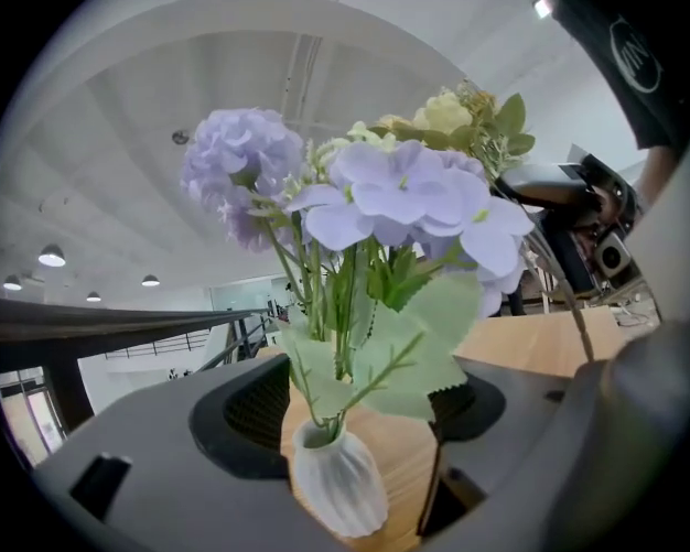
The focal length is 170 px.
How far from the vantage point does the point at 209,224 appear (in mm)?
3469

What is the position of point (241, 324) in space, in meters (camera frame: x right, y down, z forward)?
(-0.896, 0.423, 1.287)

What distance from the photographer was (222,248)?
421.4cm

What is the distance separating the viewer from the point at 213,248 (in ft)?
13.352

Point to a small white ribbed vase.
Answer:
(340, 490)

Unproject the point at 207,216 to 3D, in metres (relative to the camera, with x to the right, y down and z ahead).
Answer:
(-3.290, -1.421, 3.205)

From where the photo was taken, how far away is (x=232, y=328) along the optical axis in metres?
4.466

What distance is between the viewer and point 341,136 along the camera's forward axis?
7.420 ft

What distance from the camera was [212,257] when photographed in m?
4.195

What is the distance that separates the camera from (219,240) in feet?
13.270

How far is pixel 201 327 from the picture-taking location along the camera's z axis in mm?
577

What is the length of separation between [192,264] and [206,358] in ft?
9.482
